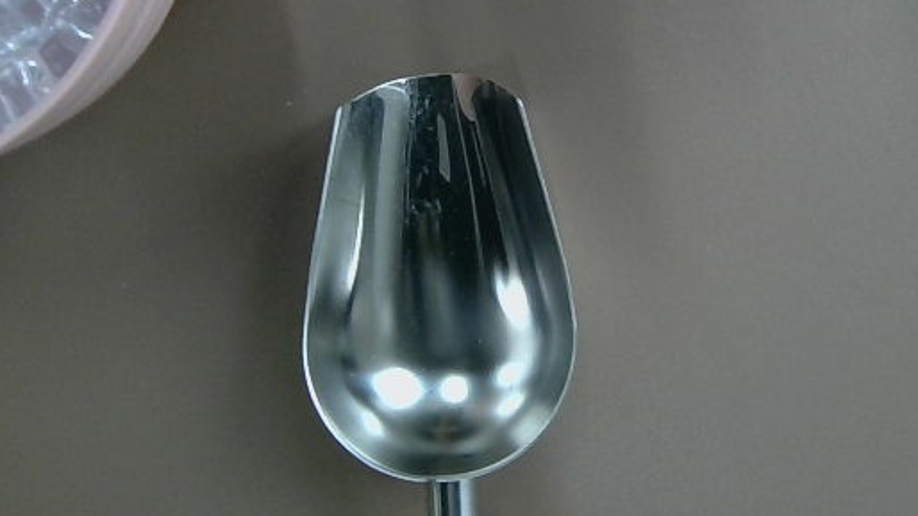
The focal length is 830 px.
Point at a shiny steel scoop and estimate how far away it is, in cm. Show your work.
Location: (440, 309)
Endpoints: (303, 324), (574, 341)
Size in pixels = √((574 - 303)² + (341 - 324)²) = 272 px
Real size ≈ 9.9 cm
Depth = focal length × real size / size in pixels = 830 × 9.9 / 272 = 30.2 cm
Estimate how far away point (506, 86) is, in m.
0.331
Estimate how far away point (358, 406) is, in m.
0.296
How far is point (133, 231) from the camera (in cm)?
33.4
